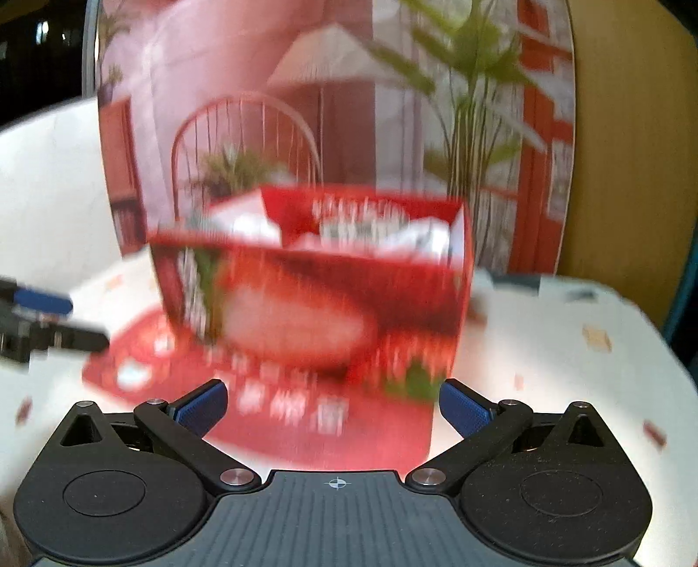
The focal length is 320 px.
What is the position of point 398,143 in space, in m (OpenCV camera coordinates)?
(0.119, -0.302, 0.550)

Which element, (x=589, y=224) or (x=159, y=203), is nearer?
(x=589, y=224)

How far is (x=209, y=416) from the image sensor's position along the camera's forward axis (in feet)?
0.364

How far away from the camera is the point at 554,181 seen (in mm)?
474

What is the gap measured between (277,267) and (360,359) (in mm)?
98

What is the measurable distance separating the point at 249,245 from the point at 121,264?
0.517 metres

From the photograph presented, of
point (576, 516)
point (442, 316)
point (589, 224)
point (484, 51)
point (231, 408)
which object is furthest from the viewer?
point (589, 224)

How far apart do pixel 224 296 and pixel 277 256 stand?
0.255 ft

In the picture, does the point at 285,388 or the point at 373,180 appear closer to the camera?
the point at 285,388

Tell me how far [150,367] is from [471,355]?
339mm

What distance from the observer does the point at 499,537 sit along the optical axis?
0.122 ft

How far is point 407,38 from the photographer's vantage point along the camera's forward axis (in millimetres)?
434

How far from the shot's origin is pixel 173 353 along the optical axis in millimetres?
328

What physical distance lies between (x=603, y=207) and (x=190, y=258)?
2.178 ft

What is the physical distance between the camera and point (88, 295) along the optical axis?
461 millimetres

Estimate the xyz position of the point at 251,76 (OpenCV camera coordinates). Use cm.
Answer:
(-17.7, -48.0, 54.8)

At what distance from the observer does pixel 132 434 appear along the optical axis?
7.5cm

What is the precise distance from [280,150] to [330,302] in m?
0.506

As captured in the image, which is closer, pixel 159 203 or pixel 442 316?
pixel 442 316

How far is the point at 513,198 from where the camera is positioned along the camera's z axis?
52.1cm

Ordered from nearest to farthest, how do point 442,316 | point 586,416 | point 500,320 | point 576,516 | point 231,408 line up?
point 576,516 → point 586,416 → point 442,316 → point 231,408 → point 500,320

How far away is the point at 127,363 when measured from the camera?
0.311 m

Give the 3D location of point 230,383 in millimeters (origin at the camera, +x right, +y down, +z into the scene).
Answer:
(-99, 74, 290)
